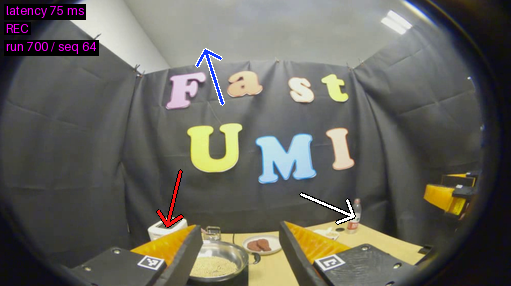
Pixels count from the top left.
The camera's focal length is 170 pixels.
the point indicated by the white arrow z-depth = 646 millimeters.
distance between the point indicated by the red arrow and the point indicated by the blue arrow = 2719 millimeters.
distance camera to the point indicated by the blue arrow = 2176 millimeters.
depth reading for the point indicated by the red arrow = 585 millimeters.
